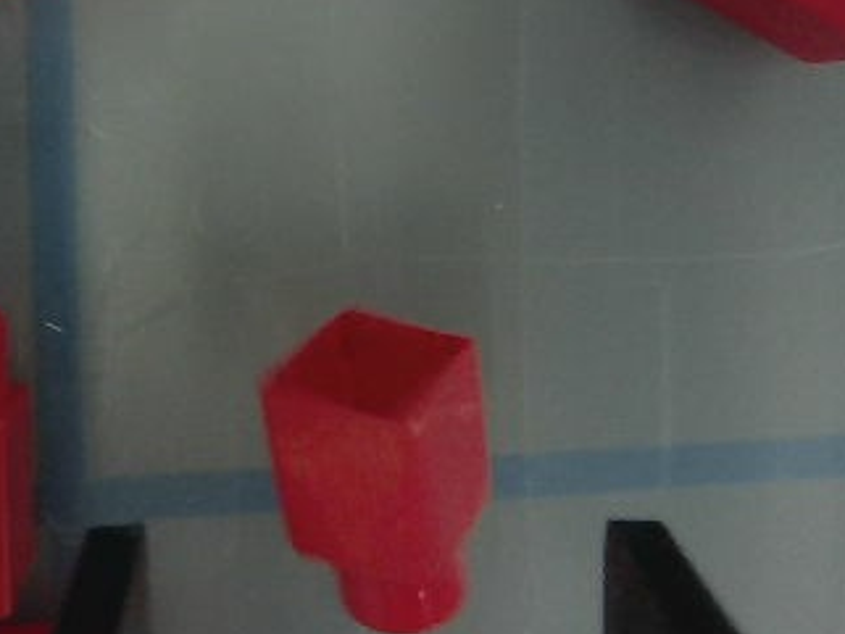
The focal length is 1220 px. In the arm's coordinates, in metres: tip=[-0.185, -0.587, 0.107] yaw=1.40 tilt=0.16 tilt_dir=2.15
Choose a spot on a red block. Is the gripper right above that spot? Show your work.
Red block: pixel (375, 472)
Where the gripper would land: (308, 460)
Gap right in the image ≈ 0.011 m
Gap up in the image ≈ -0.001 m
Image right, in the arm's axes = (cos(yaw), sin(yaw)) = (cos(1.40), sin(1.40)) = (0.170, 0.985)
Image up, in the arm's axes = (-sin(yaw), cos(yaw)) = (-0.985, 0.170)
Move = gap right × image right + gap up × image up = 0.011 × (0.170, 0.985) + (-0.001) × (-0.985, 0.170) = (0.003, 0.011) m
Target = tip + move = (-0.185, -0.587) + (0.003, 0.011) = (-0.182, -0.576) m
Length of the move = √(0.003² + 0.011²) = 0.011 m
Lined up (within 0.02 m)? 0.011 < 0.02, so yes
